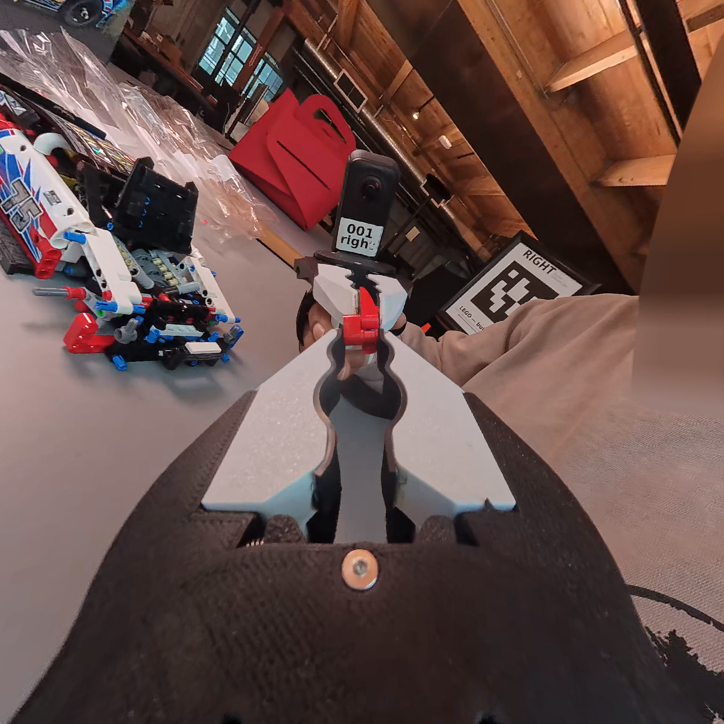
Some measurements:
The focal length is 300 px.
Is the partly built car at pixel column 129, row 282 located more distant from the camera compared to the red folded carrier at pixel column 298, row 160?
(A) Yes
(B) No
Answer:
B
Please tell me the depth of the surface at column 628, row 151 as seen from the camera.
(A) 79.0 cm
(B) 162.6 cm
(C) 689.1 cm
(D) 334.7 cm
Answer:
D
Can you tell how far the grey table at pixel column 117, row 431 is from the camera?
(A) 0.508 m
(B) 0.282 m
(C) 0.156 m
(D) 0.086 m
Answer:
C
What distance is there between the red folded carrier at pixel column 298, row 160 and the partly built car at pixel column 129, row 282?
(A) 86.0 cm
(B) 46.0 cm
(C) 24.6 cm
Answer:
A
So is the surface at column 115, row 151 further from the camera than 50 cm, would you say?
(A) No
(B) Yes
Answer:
A
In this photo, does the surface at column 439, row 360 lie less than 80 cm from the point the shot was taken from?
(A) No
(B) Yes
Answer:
B
